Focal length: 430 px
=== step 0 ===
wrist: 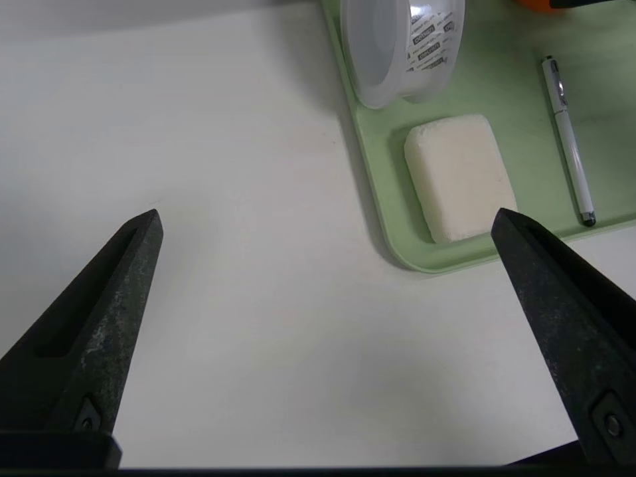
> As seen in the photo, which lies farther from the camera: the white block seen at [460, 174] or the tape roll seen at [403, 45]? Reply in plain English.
Of the pair the white block seen at [460, 174] and the tape roll seen at [403, 45], the one farther out is the white block.
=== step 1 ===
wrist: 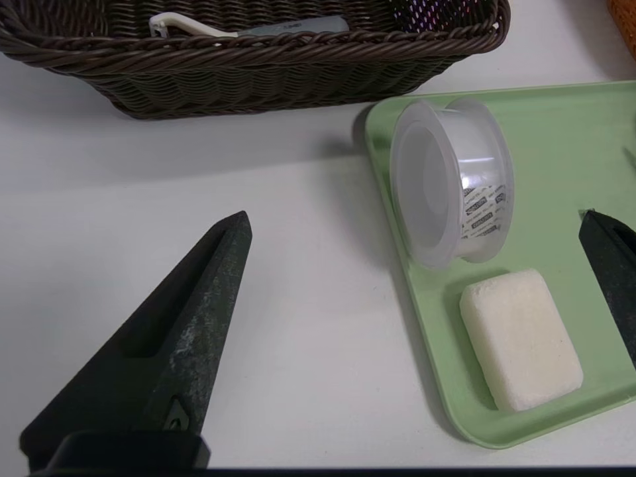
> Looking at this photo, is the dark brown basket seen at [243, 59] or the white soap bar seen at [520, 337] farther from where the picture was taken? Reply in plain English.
Of the two, the dark brown basket seen at [243, 59] and the white soap bar seen at [520, 337], the farther is the white soap bar.
